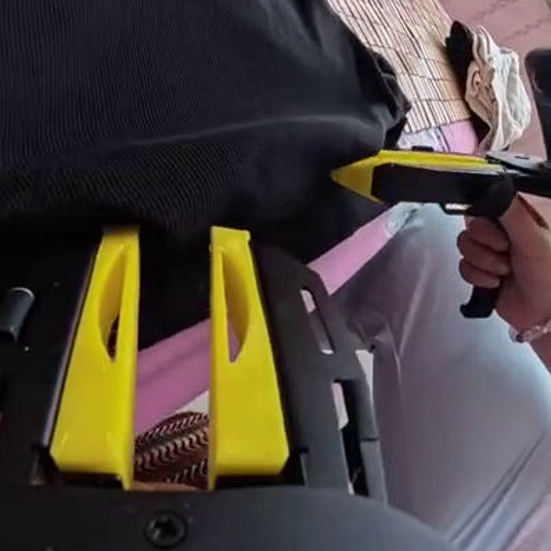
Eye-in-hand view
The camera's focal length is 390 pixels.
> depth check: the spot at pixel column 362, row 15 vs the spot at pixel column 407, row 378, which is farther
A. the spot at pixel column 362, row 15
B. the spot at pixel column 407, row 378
A.
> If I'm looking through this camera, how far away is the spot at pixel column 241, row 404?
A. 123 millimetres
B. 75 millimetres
B.
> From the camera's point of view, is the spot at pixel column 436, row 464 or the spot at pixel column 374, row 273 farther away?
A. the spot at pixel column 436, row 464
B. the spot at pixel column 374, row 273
B.
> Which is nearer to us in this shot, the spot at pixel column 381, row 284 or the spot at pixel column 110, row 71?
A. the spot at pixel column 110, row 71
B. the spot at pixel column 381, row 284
A.
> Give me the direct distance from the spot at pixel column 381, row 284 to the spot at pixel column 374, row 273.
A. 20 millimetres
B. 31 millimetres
A.
